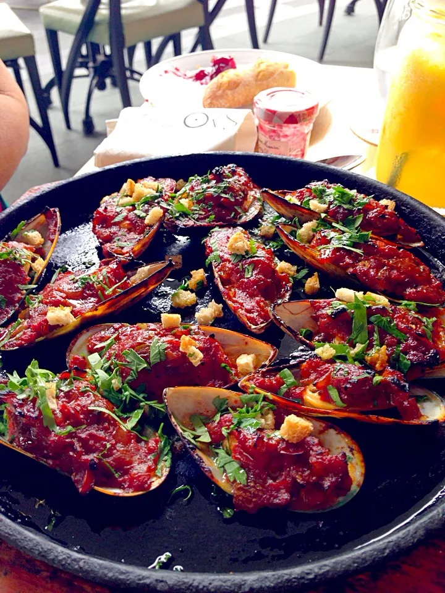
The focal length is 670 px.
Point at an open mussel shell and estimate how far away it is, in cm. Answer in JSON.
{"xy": [219, 334], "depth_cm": 32.7}
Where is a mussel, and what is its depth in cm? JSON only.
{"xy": [172, 364], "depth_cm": 31.4}
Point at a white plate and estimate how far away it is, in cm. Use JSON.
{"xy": [194, 92], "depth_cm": 53.9}
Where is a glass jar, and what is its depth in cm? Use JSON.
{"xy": [285, 120], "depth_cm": 42.7}
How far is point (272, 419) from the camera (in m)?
0.296
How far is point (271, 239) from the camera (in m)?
0.387
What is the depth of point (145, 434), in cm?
30.1
